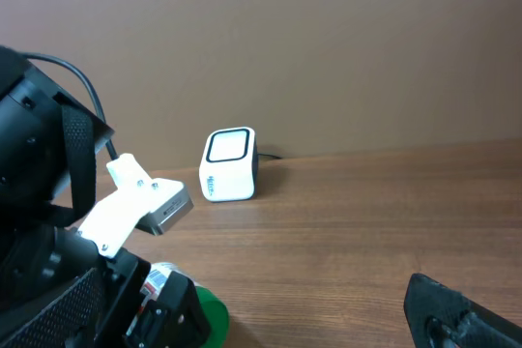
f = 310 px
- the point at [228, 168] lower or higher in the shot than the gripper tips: higher
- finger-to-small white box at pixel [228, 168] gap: 16.1 in
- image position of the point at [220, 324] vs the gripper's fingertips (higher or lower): lower
